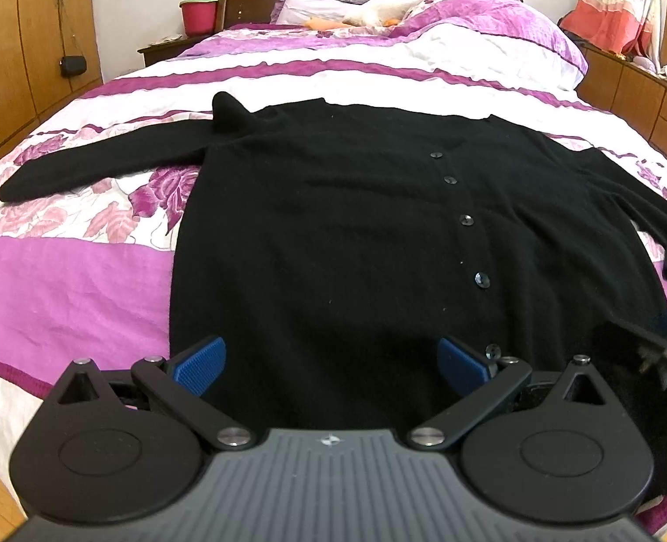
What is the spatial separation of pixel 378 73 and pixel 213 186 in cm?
46.6

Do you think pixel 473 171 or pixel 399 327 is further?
pixel 473 171

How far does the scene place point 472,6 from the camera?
0.854m

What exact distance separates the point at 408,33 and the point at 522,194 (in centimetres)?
117.4

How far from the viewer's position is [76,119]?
46.7 centimetres

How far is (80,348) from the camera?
0.554 feet

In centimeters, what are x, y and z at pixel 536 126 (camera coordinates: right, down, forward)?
(34.3, -24.1, 43.6)

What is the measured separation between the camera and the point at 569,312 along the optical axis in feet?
0.654

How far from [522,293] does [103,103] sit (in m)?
0.821

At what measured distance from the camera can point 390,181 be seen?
0.272 metres

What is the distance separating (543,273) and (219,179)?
0.280 m

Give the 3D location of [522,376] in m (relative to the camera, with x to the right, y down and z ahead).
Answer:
(0.055, 0.031, 0.081)

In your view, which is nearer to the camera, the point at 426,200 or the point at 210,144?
the point at 426,200

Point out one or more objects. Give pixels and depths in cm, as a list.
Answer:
- bed (69, 286): 19.6 cm

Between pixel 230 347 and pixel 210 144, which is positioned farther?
pixel 210 144

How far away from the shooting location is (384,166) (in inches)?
11.50

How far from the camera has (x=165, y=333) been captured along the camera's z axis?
0.187 meters

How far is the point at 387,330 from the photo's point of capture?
0.193 meters
